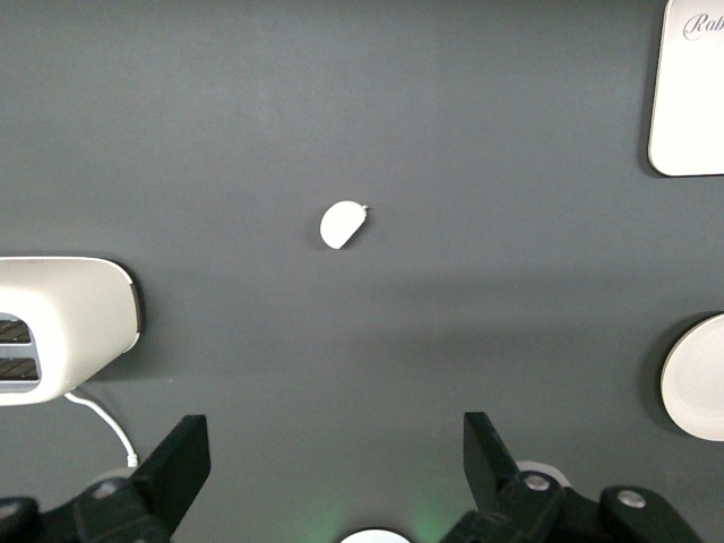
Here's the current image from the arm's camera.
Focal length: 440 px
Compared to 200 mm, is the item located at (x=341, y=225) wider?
no
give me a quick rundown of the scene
A grey surface seen from above, with a white toaster and its cord on the left and a small white rounded piece with one straight edge near the middle. On the right there's a white rounded-corner object with script lettering at the top and a round white item below it. Black gripper fingers come in from the bottom, with bits of other white objects partly visible there.
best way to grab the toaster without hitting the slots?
Grip the outer body sides
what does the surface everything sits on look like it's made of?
It looks like a smooth, matte grey sheet or painted board, though the exact material isn't certain.
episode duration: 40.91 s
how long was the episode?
The episode lasted 40.91 s.
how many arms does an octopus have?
An octopus has eight arms.
